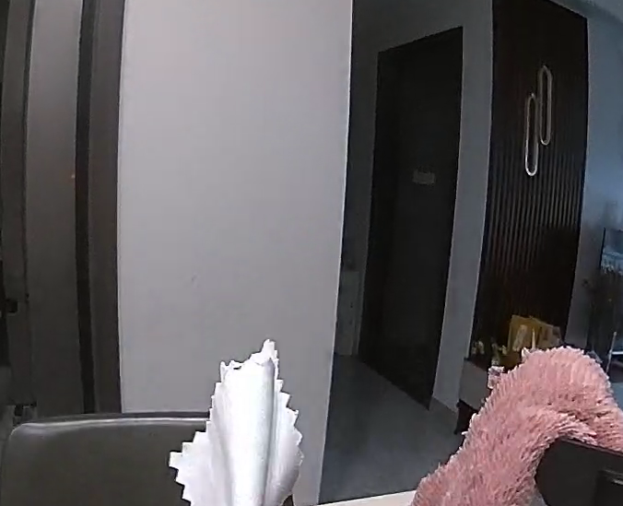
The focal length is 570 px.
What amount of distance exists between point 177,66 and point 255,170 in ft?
1.07

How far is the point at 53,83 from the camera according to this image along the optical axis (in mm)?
1363

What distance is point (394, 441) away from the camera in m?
2.52

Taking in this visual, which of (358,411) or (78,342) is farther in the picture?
(358,411)

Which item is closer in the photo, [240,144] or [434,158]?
[240,144]

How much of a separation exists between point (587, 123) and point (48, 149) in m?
2.58

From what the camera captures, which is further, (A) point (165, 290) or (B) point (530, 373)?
(A) point (165, 290)

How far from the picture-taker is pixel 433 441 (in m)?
2.56

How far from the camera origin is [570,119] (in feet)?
8.85

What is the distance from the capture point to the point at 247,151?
1407 millimetres

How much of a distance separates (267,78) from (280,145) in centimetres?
17.7

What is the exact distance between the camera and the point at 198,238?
1.39 metres

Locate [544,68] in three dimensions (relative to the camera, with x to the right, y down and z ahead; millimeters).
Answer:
(1132, -965, 2538)

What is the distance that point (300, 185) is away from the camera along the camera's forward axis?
146.8 centimetres

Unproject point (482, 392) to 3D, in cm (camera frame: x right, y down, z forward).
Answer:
(80.5, 60.9, 250.4)

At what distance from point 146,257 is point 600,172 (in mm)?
2551

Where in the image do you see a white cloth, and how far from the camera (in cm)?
[252,451], 10.8 cm

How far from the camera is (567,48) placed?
8.706ft
